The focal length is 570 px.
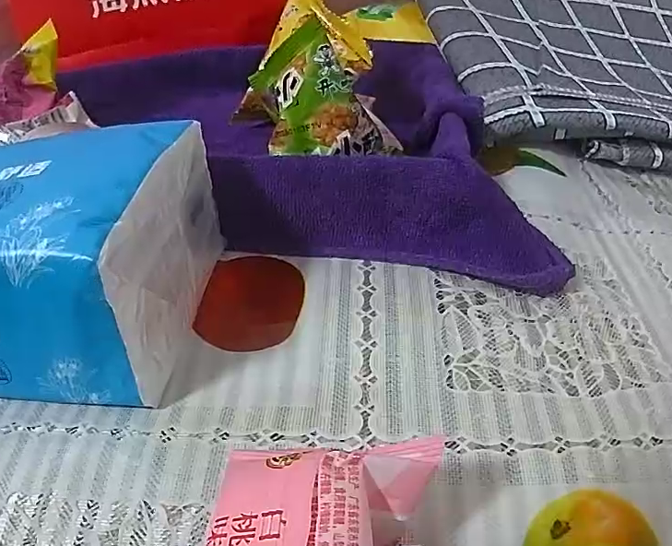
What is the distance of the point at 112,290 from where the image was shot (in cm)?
13.7

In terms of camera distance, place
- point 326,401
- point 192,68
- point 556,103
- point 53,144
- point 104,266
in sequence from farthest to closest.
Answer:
point 192,68 → point 556,103 → point 53,144 → point 326,401 → point 104,266

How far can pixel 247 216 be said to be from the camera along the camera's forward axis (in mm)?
215

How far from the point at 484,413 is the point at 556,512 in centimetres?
3.6

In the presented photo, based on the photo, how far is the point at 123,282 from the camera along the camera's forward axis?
141 mm

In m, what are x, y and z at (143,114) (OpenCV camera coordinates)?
(-0.127, -0.114, 0.365)

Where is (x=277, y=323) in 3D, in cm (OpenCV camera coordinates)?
(-1.9, 1.6, 18.6)

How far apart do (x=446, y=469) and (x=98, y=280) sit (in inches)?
3.94

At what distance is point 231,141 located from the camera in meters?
0.308

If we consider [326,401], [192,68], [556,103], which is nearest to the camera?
[326,401]

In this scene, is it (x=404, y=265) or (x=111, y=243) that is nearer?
(x=111, y=243)

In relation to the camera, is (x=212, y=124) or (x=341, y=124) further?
(x=212, y=124)

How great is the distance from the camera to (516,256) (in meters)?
0.196

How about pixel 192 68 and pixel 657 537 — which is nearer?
pixel 657 537

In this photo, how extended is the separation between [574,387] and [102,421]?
14.2 centimetres

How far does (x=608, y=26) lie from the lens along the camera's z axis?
37.1 centimetres

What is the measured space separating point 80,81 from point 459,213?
0.330m

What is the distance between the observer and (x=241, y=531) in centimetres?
10.0

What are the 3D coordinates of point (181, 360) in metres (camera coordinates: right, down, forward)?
(-0.049, 0.027, 0.174)

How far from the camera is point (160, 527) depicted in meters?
0.124

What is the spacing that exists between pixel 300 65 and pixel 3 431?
0.175 metres

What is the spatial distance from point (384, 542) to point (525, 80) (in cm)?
27.1

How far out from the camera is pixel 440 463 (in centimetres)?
13.9
